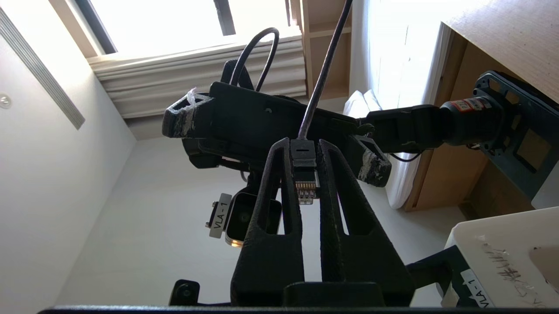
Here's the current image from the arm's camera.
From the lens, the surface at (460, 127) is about 19.0 inches away.
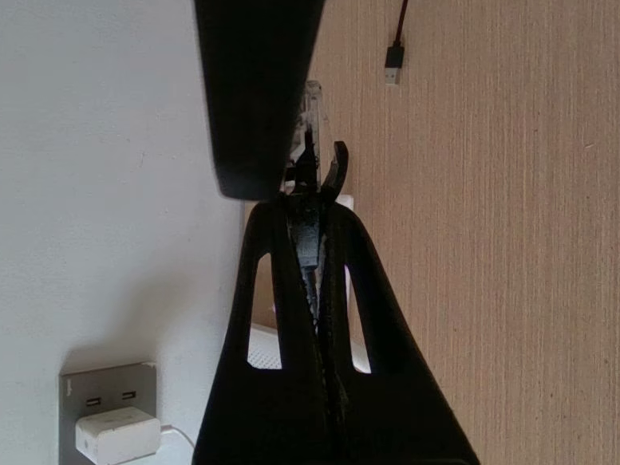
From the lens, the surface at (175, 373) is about 18.8 inches away.
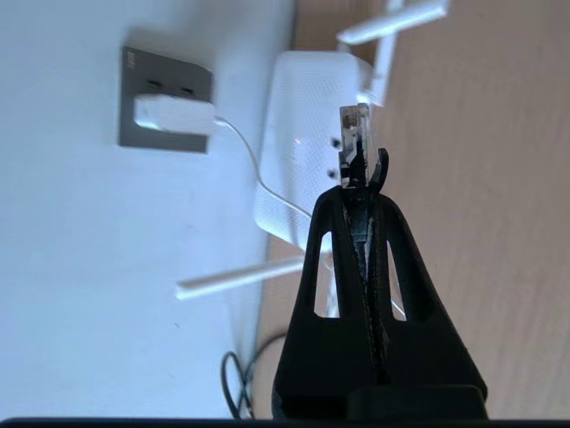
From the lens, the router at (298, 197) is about 15.8 inches away.
